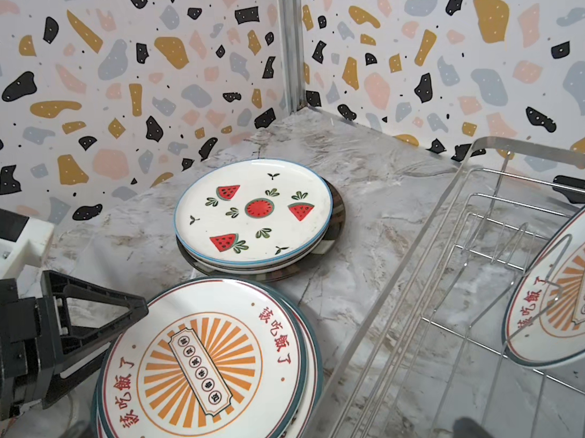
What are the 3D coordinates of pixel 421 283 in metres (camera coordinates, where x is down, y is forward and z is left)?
(0.069, 0.410, -0.143)

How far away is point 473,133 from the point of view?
580 mm

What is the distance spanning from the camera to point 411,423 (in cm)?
30.2

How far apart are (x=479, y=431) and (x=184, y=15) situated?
26.48 inches

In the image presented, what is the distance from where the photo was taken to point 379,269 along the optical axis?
43.0cm

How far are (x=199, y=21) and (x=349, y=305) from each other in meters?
0.519

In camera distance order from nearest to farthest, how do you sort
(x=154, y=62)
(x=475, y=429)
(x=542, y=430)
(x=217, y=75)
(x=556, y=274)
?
(x=475, y=429)
(x=542, y=430)
(x=556, y=274)
(x=154, y=62)
(x=217, y=75)

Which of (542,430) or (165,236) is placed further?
(165,236)

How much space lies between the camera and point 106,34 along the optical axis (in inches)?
21.21

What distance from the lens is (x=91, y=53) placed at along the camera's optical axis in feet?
1.753

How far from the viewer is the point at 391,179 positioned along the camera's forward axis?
1.840 ft

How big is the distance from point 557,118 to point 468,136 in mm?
118

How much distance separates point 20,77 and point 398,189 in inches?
21.80

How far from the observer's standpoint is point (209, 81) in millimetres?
680

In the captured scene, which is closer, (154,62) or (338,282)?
(338,282)

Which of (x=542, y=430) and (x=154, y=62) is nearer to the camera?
(x=542, y=430)

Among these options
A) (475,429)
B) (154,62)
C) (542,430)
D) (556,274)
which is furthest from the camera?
(154,62)

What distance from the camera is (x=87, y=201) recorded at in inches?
23.96

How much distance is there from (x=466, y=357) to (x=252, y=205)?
0.973 feet

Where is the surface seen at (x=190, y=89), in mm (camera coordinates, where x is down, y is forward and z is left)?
(-222, 662, 189)

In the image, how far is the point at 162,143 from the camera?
2.173 feet

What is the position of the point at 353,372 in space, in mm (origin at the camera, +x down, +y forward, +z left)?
(136, 338, -57)

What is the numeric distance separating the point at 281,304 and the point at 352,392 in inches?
3.89
